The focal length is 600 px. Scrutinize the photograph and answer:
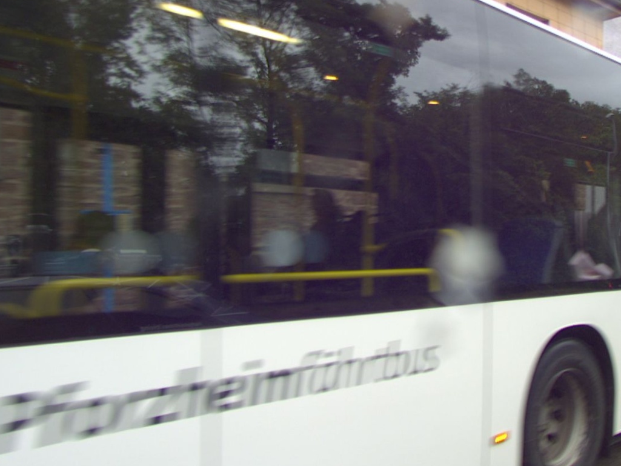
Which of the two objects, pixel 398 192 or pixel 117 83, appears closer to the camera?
pixel 117 83

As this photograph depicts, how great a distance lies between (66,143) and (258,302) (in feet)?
5.85

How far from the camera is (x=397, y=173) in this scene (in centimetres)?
470

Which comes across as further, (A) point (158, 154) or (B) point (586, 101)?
(A) point (158, 154)

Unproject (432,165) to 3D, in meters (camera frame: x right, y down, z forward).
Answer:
(1.26, -0.66, 6.07)

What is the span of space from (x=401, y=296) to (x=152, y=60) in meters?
2.76

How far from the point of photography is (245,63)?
2.07m

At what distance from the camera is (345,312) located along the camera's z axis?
4.60 meters

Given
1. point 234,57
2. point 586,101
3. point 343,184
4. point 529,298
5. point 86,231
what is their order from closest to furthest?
point 234,57 → point 529,298 → point 586,101 → point 86,231 → point 343,184

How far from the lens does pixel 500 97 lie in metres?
3.10

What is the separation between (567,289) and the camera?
328 centimetres

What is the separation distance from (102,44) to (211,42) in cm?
83

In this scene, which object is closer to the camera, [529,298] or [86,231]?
[529,298]

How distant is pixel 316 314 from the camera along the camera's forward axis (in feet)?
16.1

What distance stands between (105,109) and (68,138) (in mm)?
314

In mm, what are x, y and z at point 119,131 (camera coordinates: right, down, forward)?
(-1292, -668, 4348)

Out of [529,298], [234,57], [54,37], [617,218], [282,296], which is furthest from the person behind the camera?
[282,296]

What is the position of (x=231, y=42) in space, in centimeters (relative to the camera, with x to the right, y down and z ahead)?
(-26, -62, 210)

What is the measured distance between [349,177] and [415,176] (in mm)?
806

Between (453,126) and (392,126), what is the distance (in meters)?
0.84

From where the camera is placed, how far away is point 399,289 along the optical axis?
4945 millimetres

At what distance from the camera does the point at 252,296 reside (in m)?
4.88

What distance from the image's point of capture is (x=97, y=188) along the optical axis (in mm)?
4290
